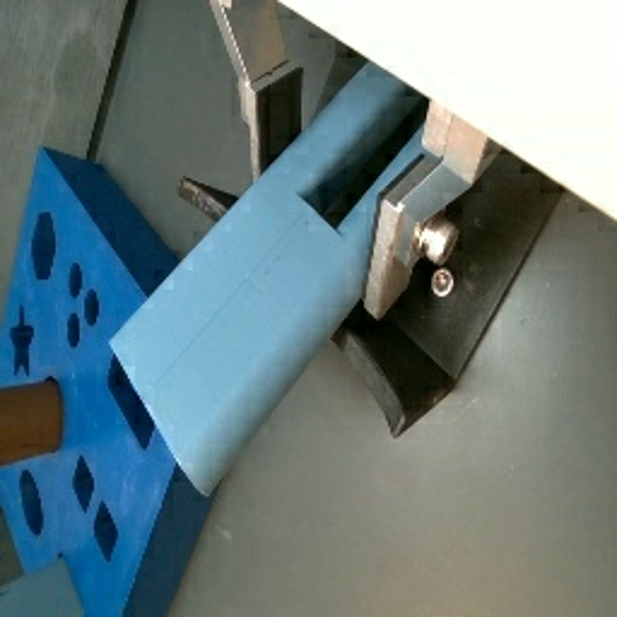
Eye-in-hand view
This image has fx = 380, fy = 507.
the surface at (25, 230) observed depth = 0.309 meters
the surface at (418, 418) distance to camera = 0.124 meters
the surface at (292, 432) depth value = 0.222 meters
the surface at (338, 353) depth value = 0.206 meters
